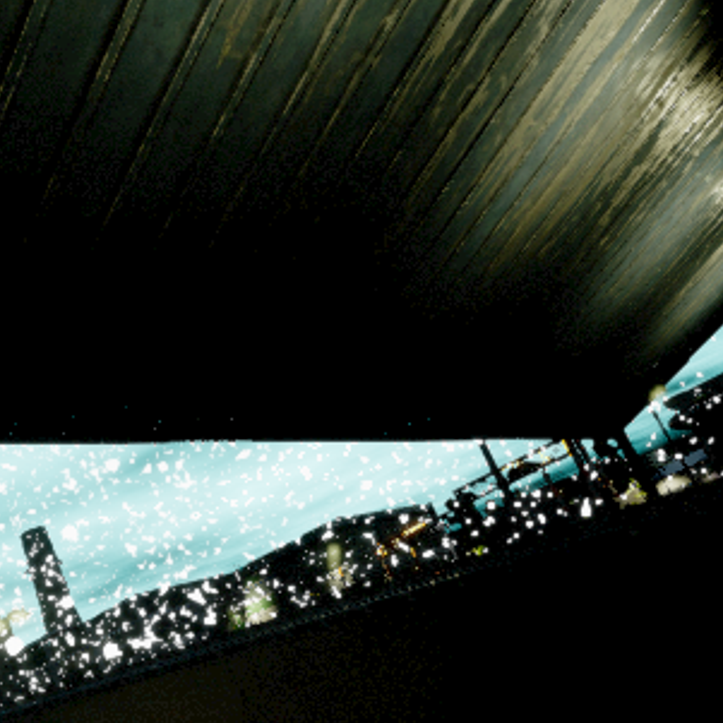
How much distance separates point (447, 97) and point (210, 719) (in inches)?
260

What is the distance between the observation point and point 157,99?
14.4 ft

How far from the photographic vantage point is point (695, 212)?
519 inches

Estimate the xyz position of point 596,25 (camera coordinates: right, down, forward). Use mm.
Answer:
(1842, -2751, 7484)

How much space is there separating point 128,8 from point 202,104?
0.79 metres

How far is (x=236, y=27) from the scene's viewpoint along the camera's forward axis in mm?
4533

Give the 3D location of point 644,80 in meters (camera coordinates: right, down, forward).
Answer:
(2.66, -2.70, 8.89)

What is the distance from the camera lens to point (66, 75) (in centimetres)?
387

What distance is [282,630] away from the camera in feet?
25.3

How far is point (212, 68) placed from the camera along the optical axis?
4563mm

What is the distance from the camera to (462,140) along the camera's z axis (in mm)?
7036

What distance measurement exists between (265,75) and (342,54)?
64 centimetres

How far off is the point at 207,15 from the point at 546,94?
13.3 ft

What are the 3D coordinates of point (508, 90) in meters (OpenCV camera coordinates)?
(1.09, -2.16, 7.08)

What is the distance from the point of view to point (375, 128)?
6048mm

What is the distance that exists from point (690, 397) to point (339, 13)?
213 ft

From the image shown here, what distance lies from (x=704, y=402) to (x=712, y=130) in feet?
187

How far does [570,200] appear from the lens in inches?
374
